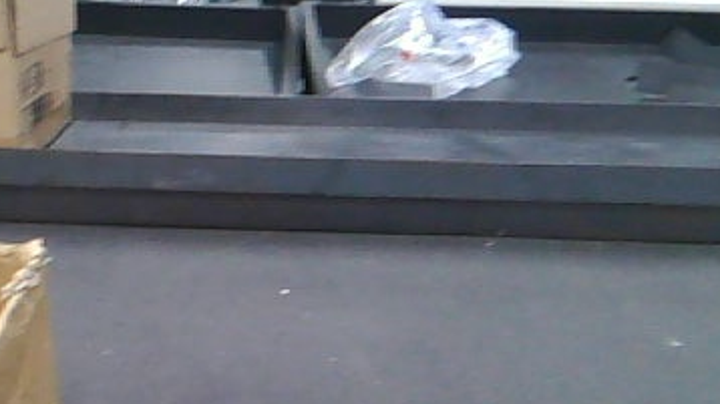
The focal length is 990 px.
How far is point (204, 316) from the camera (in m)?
0.789
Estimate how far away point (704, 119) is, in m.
1.171
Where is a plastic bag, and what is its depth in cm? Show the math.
Pixel: (415, 45)
Opposite edges: (352, 40), (518, 58)
Apparent size = √((518 - 352)² + (58 - 40)²) = 167 px
Real size ≈ 26.4 cm
Depth = focal length × real size / apparent size = 990 × 26.4 / 167 = 156.5 cm
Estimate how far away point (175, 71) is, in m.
1.655
